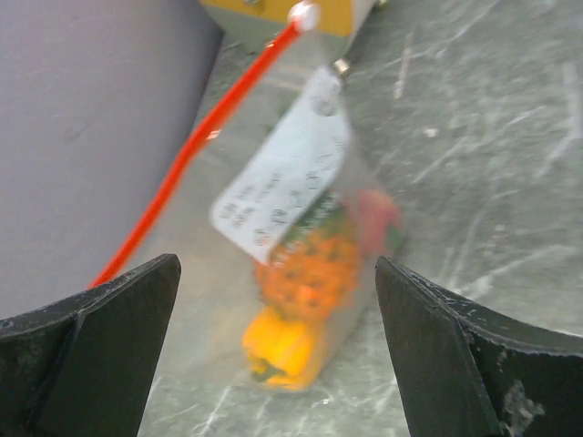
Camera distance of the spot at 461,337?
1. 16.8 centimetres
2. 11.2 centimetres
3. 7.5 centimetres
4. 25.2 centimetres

3.

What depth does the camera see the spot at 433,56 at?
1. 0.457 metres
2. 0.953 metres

1.

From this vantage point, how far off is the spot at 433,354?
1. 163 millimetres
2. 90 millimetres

2.

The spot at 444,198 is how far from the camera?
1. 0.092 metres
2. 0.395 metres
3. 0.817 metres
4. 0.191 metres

2.

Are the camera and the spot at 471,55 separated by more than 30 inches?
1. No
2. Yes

1.

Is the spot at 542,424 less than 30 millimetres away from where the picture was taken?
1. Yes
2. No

2.

